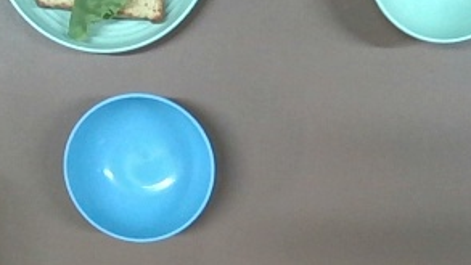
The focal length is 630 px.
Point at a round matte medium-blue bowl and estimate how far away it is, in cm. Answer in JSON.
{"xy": [137, 151], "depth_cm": 60.5}
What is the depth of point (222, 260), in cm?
62.6
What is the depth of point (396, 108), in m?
0.593
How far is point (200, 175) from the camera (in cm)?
58.2
